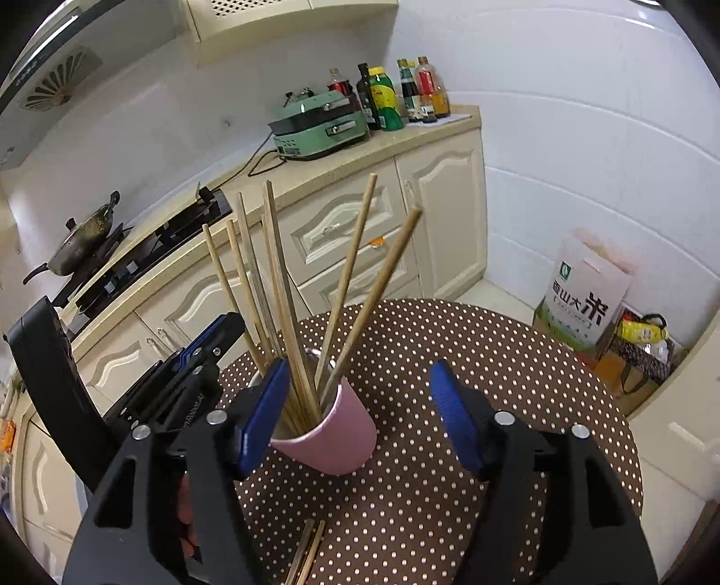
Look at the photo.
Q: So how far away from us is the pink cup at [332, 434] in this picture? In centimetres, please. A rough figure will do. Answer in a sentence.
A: The estimated depth of the pink cup at [332, 434] from the camera is 17 centimetres.
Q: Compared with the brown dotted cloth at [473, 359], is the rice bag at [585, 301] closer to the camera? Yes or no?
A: No.
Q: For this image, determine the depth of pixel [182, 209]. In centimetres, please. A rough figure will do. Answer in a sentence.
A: The camera is separated from pixel [182, 209] by 58 centimetres.
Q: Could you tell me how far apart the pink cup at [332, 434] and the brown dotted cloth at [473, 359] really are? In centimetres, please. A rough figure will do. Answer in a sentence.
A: Between the pink cup at [332, 434] and the brown dotted cloth at [473, 359], the distance is 17 centimetres.
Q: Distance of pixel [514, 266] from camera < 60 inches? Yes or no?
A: Yes.
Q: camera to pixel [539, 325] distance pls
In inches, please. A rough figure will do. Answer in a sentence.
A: The depth of pixel [539, 325] is 32 inches.
